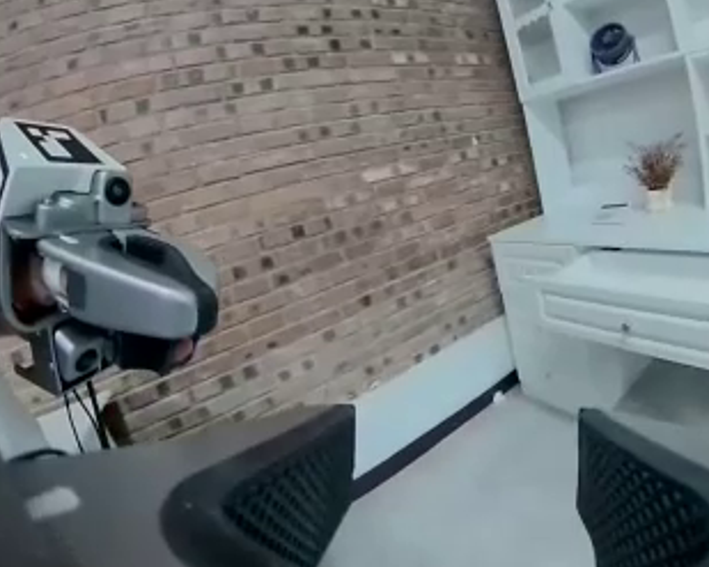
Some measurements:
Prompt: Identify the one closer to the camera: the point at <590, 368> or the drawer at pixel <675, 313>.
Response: the drawer at pixel <675, 313>

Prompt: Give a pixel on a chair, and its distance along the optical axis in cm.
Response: I'd need a view that shows the chair, and this one doesn't.

